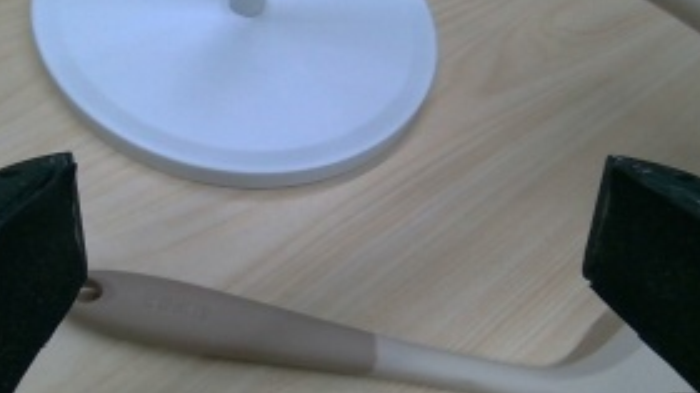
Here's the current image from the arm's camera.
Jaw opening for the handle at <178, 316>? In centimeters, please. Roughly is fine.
2 cm
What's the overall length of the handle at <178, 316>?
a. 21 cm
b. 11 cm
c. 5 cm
b
